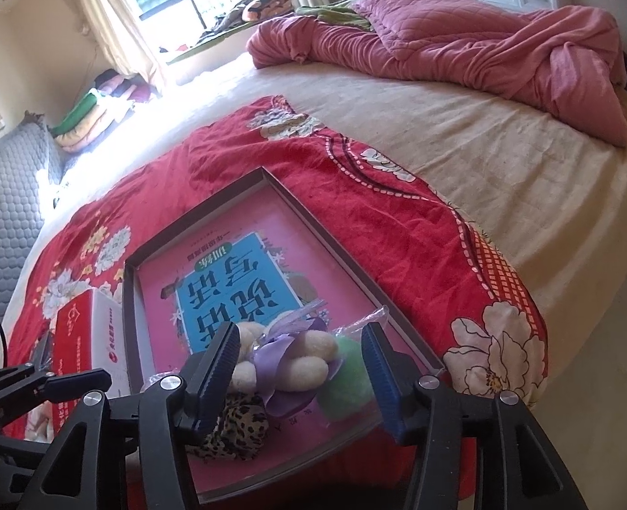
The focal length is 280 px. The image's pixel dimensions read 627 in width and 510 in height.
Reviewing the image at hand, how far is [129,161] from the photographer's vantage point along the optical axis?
0.732 meters

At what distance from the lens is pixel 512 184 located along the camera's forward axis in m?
0.246

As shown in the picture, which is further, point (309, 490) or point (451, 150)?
point (451, 150)

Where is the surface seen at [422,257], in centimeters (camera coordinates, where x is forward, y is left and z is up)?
(22.6, -9.2, -0.2)

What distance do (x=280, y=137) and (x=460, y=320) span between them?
406mm

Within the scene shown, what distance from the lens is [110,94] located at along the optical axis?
4.914ft

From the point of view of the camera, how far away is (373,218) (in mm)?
269

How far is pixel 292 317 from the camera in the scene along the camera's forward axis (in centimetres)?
16.6

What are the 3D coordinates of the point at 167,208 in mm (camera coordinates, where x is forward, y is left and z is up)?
(426, 247, 79)

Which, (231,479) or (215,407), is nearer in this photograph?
(215,407)

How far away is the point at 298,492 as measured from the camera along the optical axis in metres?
0.154

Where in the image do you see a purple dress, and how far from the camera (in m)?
(269,364), 0.138 m

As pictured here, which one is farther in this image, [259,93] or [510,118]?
[259,93]

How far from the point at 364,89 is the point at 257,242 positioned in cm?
43.0

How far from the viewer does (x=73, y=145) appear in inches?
49.99

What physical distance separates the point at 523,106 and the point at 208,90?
1142mm

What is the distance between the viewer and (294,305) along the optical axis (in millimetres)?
240

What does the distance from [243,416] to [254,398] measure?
0.052 ft
